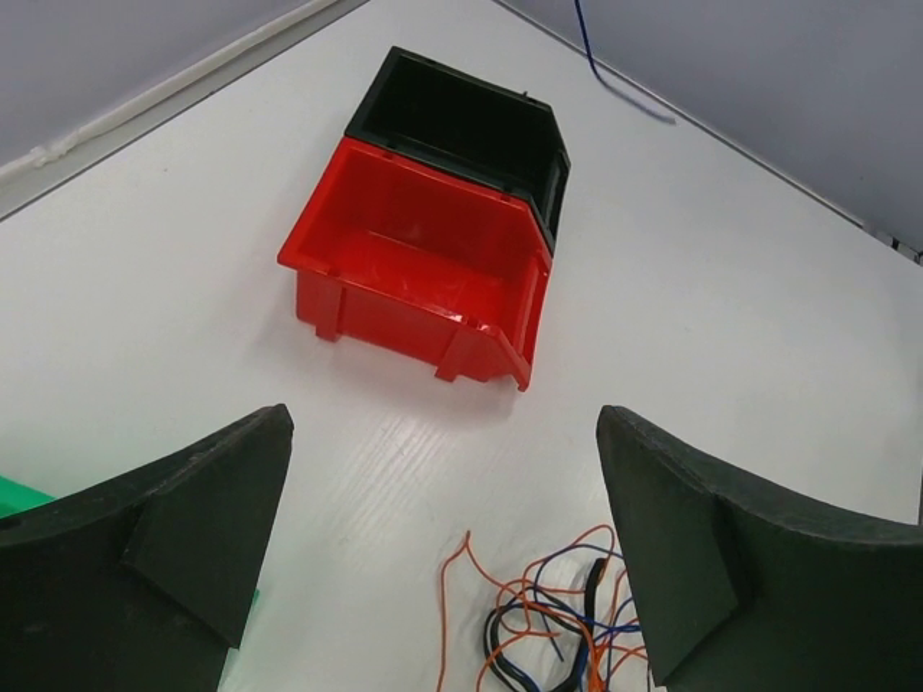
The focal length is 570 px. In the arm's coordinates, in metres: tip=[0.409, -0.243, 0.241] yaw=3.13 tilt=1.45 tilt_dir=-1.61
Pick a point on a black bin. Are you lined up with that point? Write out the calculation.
Black bin: pixel (485, 133)
Where the gripper would land if lowered straight down: (373, 574)
Offset right in the picture ≈ 0.063 m
Offset up in the picture ≈ 0.360 m
Picture right, in the arm's axes = (cos(yaw), sin(yaw)) = (cos(3.13), sin(3.13)) = (-1.000, 0.012)
Picture up, in the arm's axes = (-sin(yaw), cos(yaw)) = (-0.012, -1.000)
Move = offset right × picture right + offset up × picture up = 0.063 × (-1.000, 0.012) + 0.360 × (-0.012, -1.000) = (-0.067, -0.359) m
Goal = tip + move = (0.409, -0.243) + (-0.067, -0.359) = (0.342, -0.602) m
Length of the move = √((-0.067)² + (-0.359)²) = 0.365 m
Lined up (within 0.02 m)? 0.365 ≥ 0.02, so no
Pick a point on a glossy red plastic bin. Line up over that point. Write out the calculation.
Glossy red plastic bin: pixel (421, 263)
Where the gripper would land if lowered straight down: (373, 574)
Offset right in the picture ≈ 0.017 m
Offset up in the picture ≈ 0.235 m
Picture right, in the arm's axes = (cos(yaw), sin(yaw)) = (cos(3.13), sin(3.13)) = (-1.000, 0.012)
Picture up, in the arm's axes = (-sin(yaw), cos(yaw)) = (-0.012, -1.000)
Move = offset right × picture right + offset up × picture up = 0.017 × (-1.000, 0.012) + 0.235 × (-0.012, -1.000) = (-0.020, -0.235) m
Goal = tip + move = (0.409, -0.243) + (-0.020, -0.235) = (0.389, -0.478) m
Length of the move = √((-0.020)² + (-0.235)²) = 0.236 m
Lined up already (within 0.02 m)? 0.236 ≥ 0.02, so no
